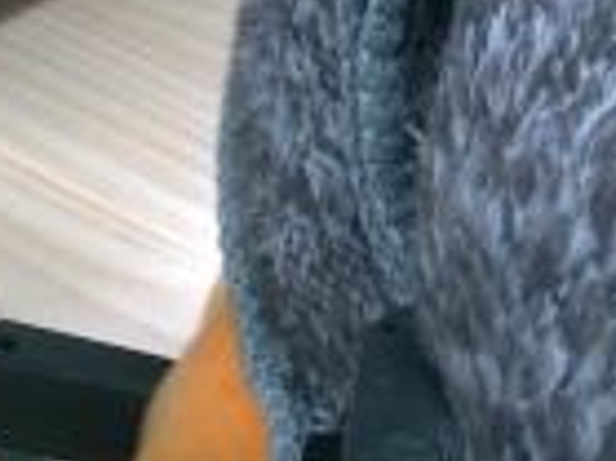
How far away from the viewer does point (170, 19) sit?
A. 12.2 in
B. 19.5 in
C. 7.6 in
A
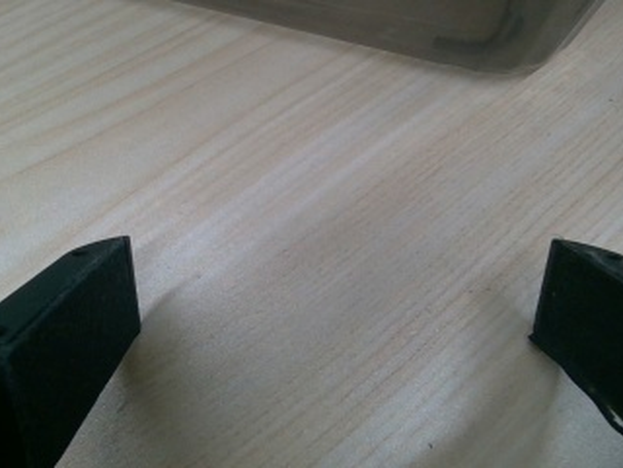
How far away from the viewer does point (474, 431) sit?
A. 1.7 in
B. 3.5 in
B
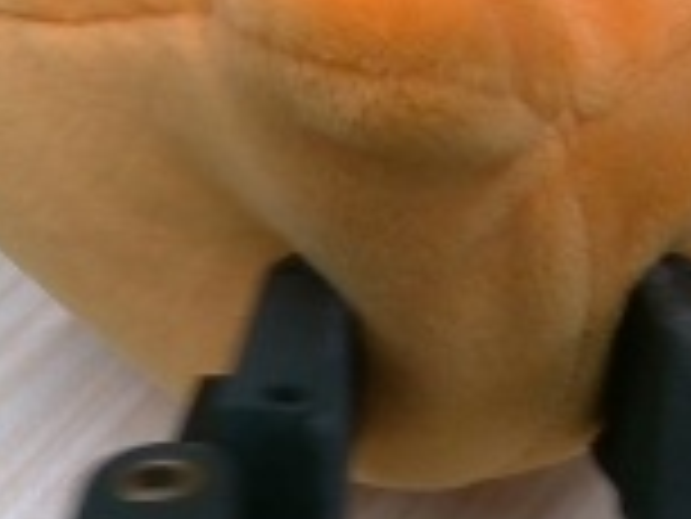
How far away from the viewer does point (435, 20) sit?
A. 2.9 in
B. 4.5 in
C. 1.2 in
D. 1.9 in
A
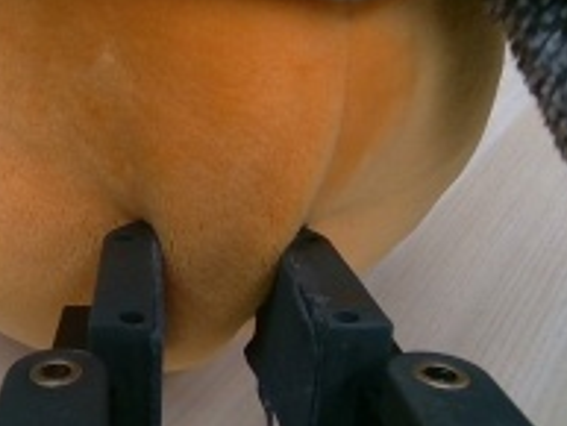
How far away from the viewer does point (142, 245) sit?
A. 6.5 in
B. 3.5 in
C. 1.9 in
B
